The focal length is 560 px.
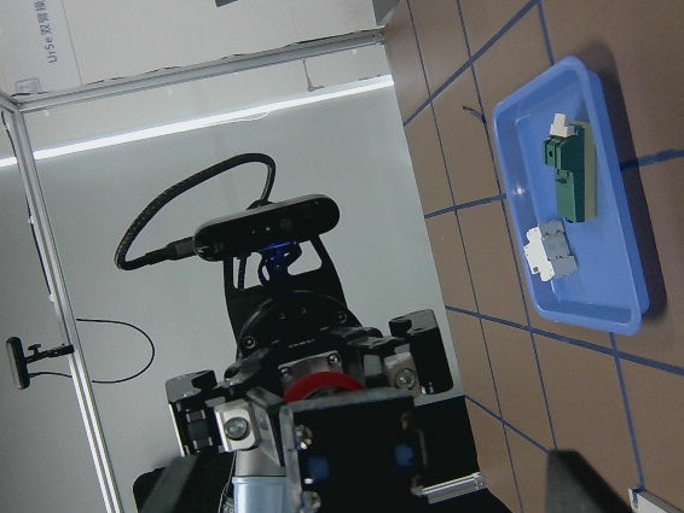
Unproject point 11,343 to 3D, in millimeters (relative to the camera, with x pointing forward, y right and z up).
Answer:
(1258, -754, -199)

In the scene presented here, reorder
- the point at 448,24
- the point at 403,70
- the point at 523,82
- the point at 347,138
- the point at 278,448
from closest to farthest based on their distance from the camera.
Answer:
the point at 278,448
the point at 523,82
the point at 448,24
the point at 403,70
the point at 347,138

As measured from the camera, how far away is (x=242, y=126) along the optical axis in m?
2.317

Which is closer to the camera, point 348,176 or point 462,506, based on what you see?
point 462,506

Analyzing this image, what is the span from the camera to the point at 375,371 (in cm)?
22.3

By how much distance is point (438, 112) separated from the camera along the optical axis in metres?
1.160

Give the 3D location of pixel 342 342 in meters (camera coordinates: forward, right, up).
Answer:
(0.259, 0.000, -0.040)

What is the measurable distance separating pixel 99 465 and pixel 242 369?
1.308m

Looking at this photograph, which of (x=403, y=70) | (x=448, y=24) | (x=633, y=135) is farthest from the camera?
(x=403, y=70)

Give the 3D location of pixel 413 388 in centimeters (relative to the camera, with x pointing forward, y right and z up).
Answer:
(22.6, 2.9, -5.3)

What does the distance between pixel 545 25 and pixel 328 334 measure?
0.620 m

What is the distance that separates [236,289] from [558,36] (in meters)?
0.586

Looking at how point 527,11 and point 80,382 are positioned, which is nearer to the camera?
point 527,11

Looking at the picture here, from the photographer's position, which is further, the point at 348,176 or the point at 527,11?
the point at 348,176

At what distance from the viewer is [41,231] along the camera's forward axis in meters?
1.316

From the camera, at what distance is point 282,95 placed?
231.9 cm

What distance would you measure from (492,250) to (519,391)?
285 mm

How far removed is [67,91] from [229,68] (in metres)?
0.391

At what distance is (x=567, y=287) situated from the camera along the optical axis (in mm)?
830

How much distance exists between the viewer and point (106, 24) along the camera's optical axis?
2254 millimetres

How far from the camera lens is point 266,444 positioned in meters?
0.196

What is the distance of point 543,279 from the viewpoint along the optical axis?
0.820 metres

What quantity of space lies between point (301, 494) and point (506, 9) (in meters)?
0.820
